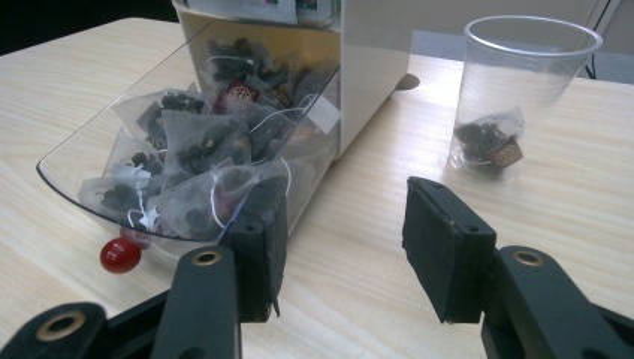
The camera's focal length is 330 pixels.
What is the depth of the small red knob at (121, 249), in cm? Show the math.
Real span: about 1.7 cm
Edges: (121, 237), (121, 272)
Span in pixels = 272 - 237 = 35 px
Distance = focal length * real span / span in pixels = 330 * 1.7 / 35 = 16.0 cm
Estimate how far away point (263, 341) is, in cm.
15.4
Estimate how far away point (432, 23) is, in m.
1.394
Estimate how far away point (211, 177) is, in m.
0.143
